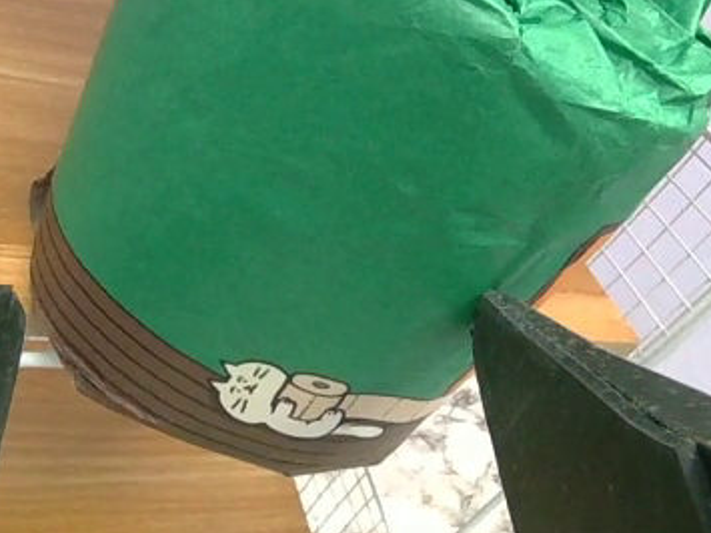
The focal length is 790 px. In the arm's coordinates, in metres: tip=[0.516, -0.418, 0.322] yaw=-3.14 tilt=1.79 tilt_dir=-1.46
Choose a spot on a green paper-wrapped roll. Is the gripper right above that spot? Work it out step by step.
Green paper-wrapped roll: pixel (349, 125)
Going straight down, the gripper lands at: (238, 312)
Offset right in the image ≈ -0.001 m
Offset up in the image ≈ -0.003 m
Image right, in the arm's axes = (cos(yaw), sin(yaw)) = (cos(-3.14), sin(-3.14)) = (-1.000, -0.002)
Image up, in the arm's axes = (-sin(yaw), cos(yaw)) = (0.002, -1.000)
Move = offset right * image right + offset up * image up = -0.001 * (-1.000, -0.002) + (-0.003) * (0.002, -1.000) = (0.001, 0.003) m
Target = tip + move = (0.516, -0.418) + (0.001, 0.003) = (0.517, -0.415) m
Distance to move = sqrt(0.001^2 + 0.003^2) = 0.003 m
Lined up (within 0.02 m)? 0.003 < 0.02, so yes
